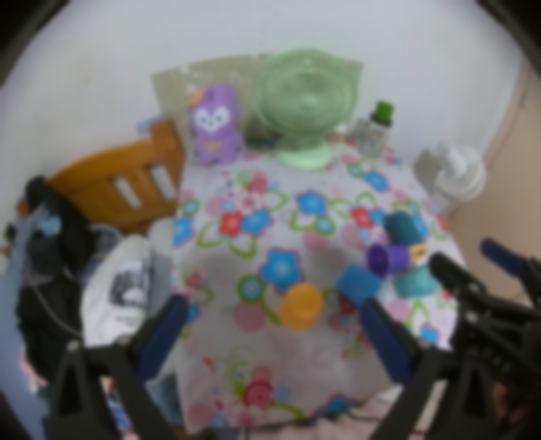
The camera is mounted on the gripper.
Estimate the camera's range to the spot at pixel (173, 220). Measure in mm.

658 millimetres

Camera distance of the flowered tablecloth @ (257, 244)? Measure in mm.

424 millimetres

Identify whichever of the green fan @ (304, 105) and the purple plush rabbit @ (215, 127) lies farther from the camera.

the purple plush rabbit

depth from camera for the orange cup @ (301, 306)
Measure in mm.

280 millimetres

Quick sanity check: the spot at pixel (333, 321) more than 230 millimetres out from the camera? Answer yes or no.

yes

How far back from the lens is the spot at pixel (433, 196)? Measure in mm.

1105 millimetres

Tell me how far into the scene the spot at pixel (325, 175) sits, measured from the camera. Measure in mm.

533 millimetres

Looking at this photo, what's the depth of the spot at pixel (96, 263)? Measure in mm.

595 millimetres

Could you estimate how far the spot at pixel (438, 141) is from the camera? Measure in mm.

690 millimetres

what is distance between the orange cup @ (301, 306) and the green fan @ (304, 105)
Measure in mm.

357 millimetres

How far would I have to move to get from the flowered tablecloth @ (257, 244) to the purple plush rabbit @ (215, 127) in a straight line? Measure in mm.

319 millimetres

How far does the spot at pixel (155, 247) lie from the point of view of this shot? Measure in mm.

612 millimetres

